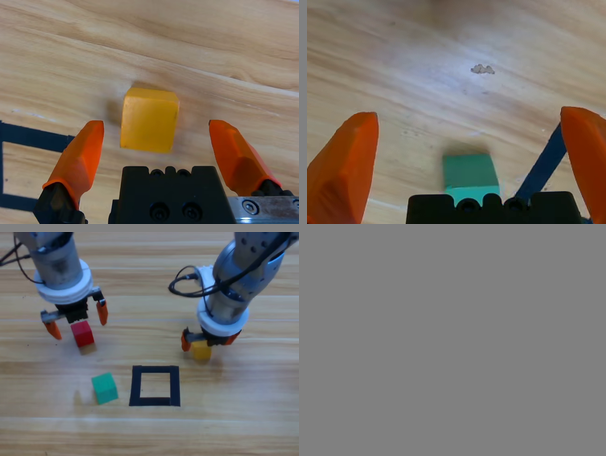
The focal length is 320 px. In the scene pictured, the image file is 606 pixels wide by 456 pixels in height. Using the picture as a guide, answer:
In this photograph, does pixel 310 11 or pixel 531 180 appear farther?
pixel 531 180

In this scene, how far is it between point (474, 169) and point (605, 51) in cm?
13.0

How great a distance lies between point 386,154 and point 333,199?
0.165 m

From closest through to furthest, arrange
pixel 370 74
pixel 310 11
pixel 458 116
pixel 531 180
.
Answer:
1. pixel 310 11
2. pixel 370 74
3. pixel 458 116
4. pixel 531 180

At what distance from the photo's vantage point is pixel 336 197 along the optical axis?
95mm

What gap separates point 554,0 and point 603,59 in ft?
0.196

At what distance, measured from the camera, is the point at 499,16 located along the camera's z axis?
0.214 metres

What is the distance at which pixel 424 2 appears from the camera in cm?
20.6

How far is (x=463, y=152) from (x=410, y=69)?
8.2 centimetres

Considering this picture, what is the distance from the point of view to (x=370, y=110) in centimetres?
23.9

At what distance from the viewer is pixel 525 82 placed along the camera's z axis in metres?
0.237

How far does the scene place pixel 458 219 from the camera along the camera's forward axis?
0.075 metres

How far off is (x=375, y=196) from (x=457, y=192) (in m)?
0.088

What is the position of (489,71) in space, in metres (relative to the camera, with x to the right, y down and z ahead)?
(0.024, -0.029, 0.231)

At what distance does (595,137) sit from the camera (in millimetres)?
111

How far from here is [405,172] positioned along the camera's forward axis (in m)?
0.266

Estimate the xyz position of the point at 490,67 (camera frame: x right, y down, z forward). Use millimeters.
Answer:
(25, -33, 230)

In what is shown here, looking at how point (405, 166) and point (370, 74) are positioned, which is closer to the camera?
point (370, 74)

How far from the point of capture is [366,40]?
8.46 inches

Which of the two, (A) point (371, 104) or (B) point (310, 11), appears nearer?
(B) point (310, 11)

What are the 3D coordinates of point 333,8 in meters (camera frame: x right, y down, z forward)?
(-0.081, -0.068, 0.204)

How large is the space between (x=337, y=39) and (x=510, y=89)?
128 mm

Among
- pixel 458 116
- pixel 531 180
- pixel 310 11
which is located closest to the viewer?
pixel 310 11
